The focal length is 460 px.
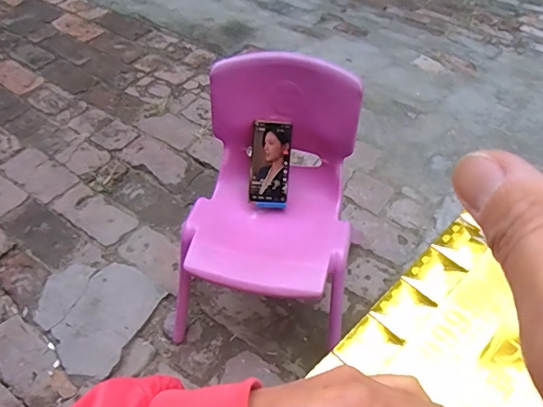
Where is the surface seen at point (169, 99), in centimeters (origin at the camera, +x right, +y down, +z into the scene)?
(-32.8, -33.5, 147.6)

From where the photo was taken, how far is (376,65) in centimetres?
154.9

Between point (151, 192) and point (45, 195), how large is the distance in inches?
10.89

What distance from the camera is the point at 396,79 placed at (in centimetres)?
147.6

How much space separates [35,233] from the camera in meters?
1.18

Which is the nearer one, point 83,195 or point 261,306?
point 261,306

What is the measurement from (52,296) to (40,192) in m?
0.33

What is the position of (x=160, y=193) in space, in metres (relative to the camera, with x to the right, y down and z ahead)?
(-0.305, -0.028, 1.261)

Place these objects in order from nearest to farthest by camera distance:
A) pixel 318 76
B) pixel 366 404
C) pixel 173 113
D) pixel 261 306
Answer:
pixel 366 404 < pixel 318 76 < pixel 261 306 < pixel 173 113

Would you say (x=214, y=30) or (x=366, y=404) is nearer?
(x=366, y=404)

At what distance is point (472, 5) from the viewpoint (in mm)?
2085

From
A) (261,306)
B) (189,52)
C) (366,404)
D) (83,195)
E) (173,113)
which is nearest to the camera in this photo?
(366,404)

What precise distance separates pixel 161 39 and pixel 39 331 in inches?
43.60

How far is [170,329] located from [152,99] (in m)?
0.80

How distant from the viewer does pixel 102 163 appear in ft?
4.30

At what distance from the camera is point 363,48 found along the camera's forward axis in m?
1.65

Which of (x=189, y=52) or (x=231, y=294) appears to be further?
(x=189, y=52)

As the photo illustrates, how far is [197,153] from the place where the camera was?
132.8 centimetres

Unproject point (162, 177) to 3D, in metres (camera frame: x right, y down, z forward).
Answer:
(-0.304, -0.074, 1.286)

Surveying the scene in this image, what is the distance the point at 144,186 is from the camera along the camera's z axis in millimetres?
1272

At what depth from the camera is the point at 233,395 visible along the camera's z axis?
0.869 feet

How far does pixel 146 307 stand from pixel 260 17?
1245mm

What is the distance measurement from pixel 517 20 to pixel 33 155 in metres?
2.01
